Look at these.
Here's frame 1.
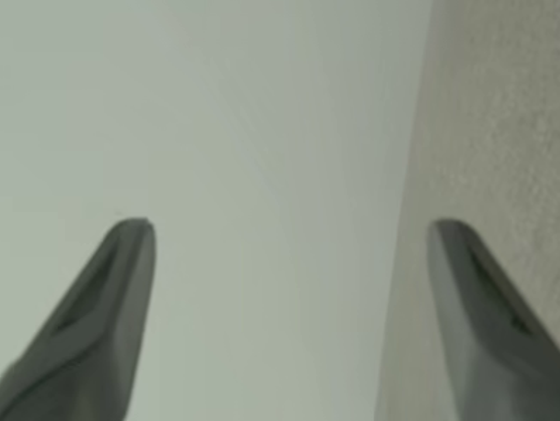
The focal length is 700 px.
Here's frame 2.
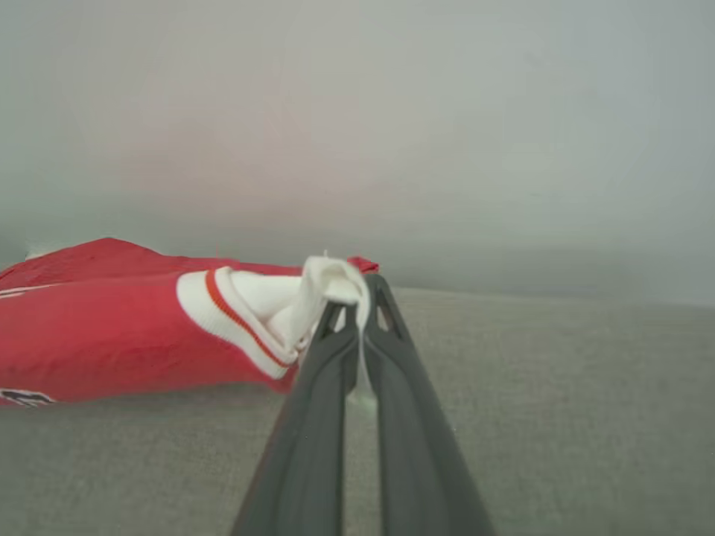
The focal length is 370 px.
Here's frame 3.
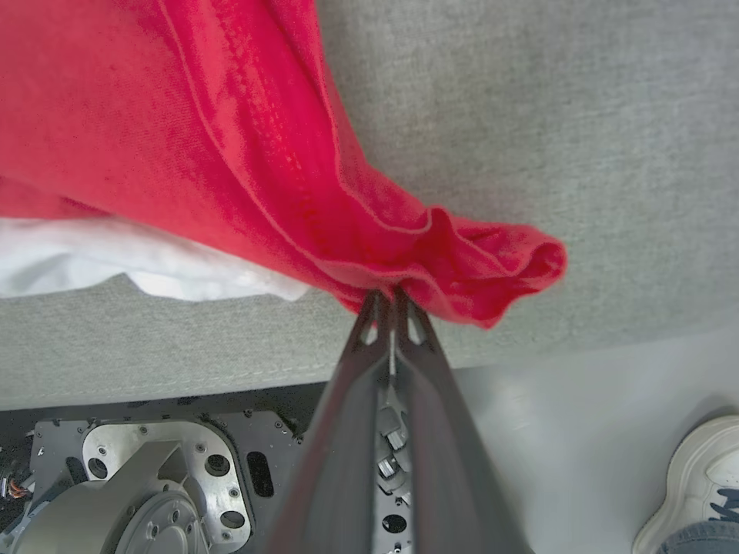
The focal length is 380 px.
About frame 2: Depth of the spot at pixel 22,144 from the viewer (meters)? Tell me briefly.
Close to 0.396 meters.
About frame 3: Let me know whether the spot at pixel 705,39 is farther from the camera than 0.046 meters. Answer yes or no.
yes
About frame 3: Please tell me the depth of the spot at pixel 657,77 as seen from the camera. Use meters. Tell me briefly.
The spot at pixel 657,77 sits about 0.098 meters away.
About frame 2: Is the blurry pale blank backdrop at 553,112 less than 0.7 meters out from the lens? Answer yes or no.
yes
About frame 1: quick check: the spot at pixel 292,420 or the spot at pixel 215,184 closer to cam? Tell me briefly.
Closer: the spot at pixel 215,184
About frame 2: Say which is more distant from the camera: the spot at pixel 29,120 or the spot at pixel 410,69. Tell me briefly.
I think the spot at pixel 29,120.
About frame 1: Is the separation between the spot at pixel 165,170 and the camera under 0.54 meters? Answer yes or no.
no
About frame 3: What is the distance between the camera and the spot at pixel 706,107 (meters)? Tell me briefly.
About 0.099 meters from the camera.
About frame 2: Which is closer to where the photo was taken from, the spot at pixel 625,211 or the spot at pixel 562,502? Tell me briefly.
The spot at pixel 562,502 is closer.
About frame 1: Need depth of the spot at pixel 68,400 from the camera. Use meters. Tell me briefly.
Depth: 0.081 meters.
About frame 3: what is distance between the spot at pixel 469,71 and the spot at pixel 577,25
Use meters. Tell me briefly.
Close to 0.031 meters.
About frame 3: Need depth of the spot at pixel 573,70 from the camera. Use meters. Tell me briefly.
It's roughly 0.100 meters from the lens.
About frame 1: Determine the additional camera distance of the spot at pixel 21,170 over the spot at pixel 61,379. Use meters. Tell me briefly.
0.612 meters more distance.
